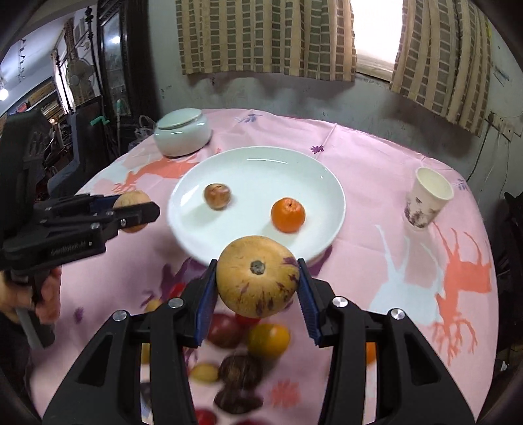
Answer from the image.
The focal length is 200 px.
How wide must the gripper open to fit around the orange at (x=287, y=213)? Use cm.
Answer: Something like 4.4 cm.
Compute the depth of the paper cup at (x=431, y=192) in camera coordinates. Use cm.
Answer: Maybe 19.4 cm.
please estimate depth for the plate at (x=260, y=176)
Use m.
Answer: 0.345 m.
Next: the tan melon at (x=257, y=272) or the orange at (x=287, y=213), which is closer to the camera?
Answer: The tan melon, I think.
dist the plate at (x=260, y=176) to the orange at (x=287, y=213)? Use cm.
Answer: Close to 12.2 cm.
